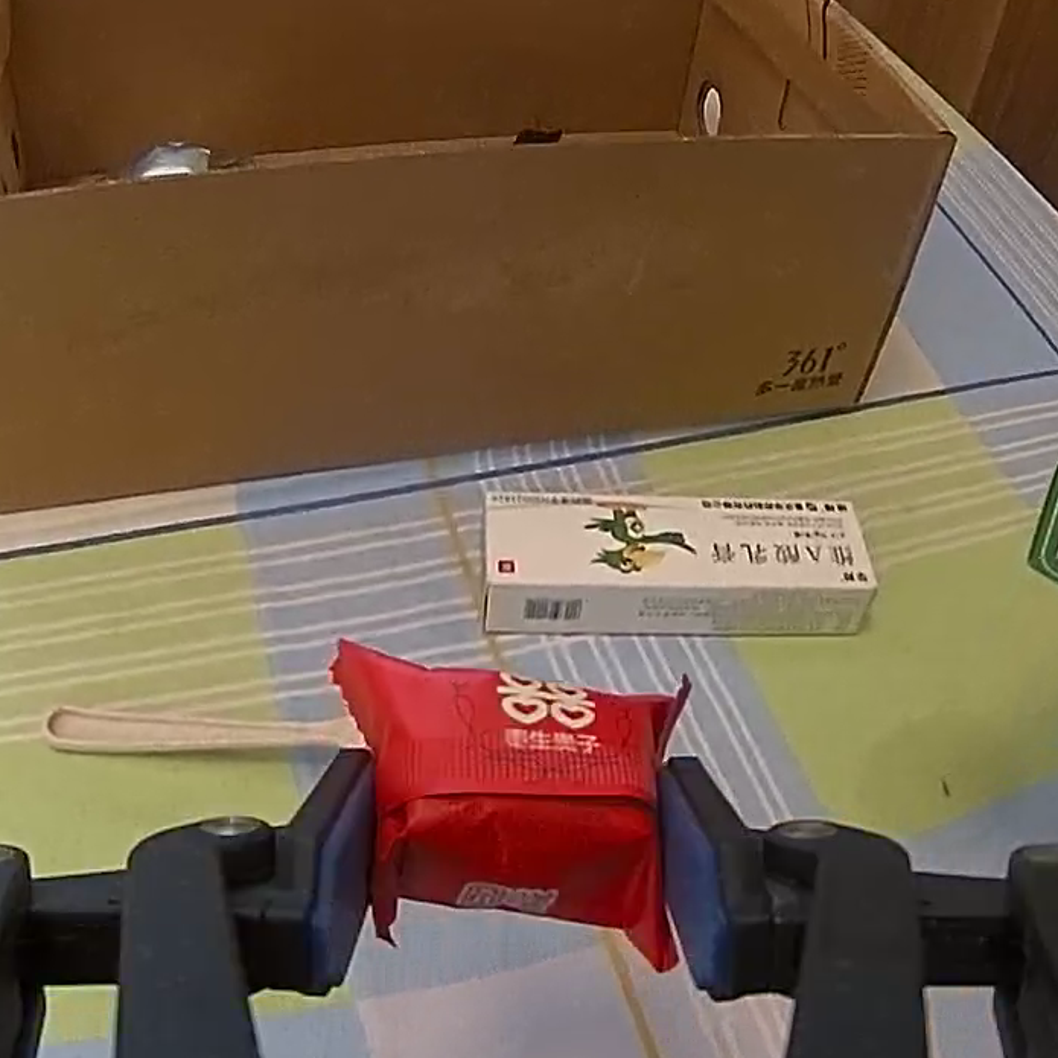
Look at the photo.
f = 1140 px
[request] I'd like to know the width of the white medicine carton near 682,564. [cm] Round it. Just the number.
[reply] 5
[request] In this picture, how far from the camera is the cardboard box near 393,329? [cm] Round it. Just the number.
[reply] 35
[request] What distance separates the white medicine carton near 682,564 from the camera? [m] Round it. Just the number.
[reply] 0.35
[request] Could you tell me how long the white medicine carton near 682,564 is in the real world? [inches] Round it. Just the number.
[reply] 5
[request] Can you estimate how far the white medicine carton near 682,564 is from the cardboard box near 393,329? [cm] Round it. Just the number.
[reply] 12
